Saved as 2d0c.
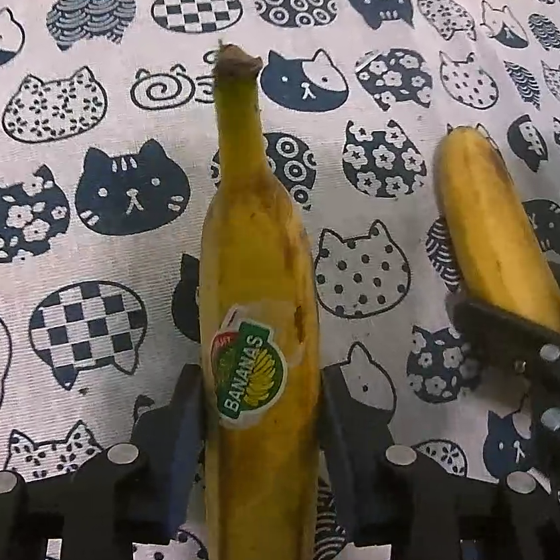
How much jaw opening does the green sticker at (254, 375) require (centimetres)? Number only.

1.8

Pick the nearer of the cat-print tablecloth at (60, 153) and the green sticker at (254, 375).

green sticker

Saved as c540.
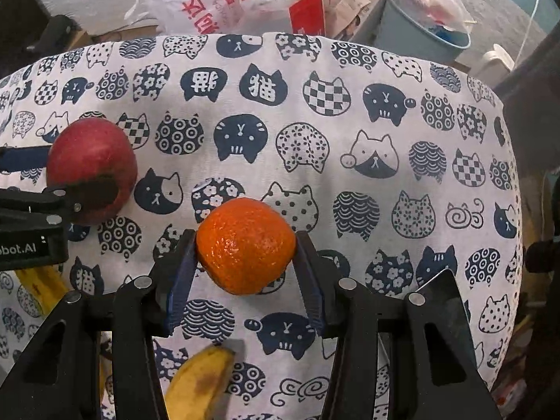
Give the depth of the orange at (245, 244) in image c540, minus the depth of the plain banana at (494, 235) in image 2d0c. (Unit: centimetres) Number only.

-4.0

